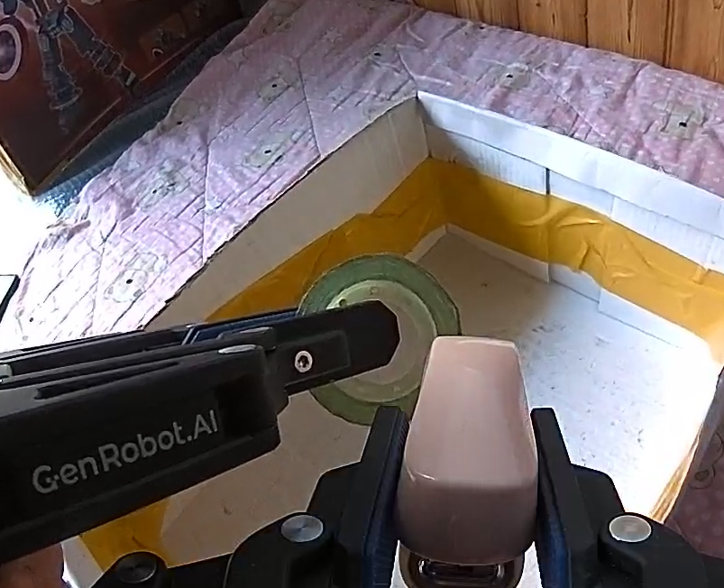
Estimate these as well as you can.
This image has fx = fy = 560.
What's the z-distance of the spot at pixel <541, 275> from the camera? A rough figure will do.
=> 0.35 meters
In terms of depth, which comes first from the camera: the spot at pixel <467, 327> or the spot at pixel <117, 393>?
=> the spot at pixel <117, 393>
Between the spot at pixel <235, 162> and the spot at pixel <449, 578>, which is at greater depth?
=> the spot at pixel <235, 162>
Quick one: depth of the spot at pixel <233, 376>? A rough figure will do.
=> 0.09 meters
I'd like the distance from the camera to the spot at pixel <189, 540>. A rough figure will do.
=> 0.31 meters
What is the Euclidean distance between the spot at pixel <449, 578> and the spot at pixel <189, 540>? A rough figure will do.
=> 0.27 meters
